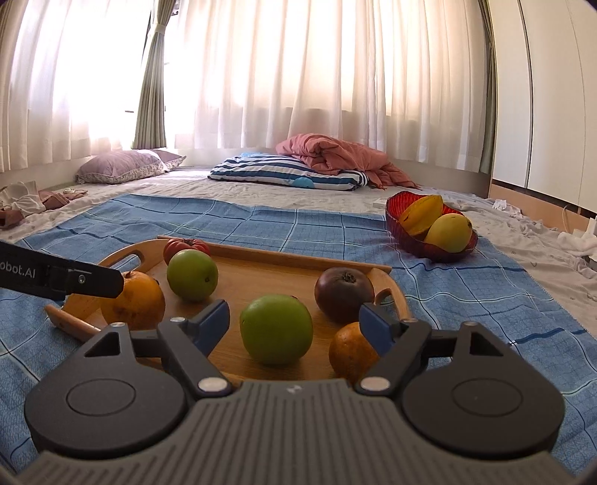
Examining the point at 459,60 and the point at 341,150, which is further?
the point at 459,60

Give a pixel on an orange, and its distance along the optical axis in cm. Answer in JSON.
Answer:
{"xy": [351, 353], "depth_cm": 18.4}

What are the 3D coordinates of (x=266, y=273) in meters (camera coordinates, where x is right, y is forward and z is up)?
(-0.039, 0.377, -0.048)

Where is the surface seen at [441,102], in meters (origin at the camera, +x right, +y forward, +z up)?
(0.942, 1.453, 0.870)

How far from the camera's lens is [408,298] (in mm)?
328

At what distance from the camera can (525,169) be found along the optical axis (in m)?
1.030

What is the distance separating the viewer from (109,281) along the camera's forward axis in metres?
0.154

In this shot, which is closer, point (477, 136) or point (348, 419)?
point (348, 419)

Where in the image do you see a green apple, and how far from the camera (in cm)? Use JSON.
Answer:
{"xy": [276, 328], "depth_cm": 20.0}

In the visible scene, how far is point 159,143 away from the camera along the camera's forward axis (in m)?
1.600

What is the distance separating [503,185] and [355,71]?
1.129 metres

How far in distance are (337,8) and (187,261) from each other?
6.078 ft

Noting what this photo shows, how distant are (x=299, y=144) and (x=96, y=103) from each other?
120.3 centimetres

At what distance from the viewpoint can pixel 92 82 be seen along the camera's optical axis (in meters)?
1.075

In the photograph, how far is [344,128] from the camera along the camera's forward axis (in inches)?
63.92

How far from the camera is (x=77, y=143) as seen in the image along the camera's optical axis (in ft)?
3.453

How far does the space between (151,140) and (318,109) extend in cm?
108.2

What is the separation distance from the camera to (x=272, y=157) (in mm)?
1290

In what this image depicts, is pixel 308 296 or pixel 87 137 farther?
pixel 87 137
